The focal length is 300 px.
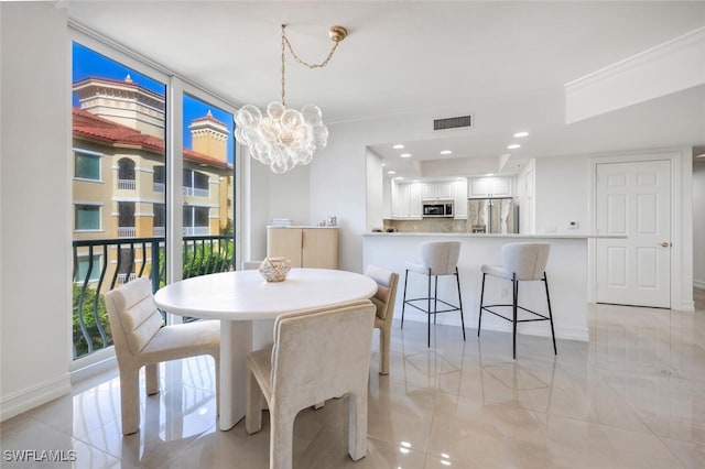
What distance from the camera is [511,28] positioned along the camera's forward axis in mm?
2182

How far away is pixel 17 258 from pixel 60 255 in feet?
0.72

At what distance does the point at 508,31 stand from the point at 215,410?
323cm

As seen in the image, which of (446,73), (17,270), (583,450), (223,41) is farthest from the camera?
(446,73)

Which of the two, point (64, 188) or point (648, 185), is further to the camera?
point (648, 185)

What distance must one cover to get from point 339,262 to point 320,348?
2.99 metres

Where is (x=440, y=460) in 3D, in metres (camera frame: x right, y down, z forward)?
(0.40, 1.04, 1.39)

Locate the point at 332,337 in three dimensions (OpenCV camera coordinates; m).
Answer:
(-0.08, 0.40, 1.16)

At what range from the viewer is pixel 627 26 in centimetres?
217

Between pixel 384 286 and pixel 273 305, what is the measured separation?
102cm

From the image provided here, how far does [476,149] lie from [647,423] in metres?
3.28

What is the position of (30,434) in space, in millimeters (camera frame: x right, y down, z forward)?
(-1673, 1038, 1565)

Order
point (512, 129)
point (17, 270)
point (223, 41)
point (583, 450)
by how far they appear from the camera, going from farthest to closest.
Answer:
point (512, 129)
point (223, 41)
point (17, 270)
point (583, 450)

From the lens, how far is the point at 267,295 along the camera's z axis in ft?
4.99

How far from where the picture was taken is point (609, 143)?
380 cm

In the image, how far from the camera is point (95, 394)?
195 centimetres

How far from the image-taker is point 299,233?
12.4 feet

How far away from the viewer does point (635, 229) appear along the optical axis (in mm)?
4172

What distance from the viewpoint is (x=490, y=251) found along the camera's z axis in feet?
10.7

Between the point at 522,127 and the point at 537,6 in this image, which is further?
the point at 522,127

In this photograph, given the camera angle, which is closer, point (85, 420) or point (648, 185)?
point (85, 420)

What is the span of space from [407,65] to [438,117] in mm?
1051

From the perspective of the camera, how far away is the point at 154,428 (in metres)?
1.60
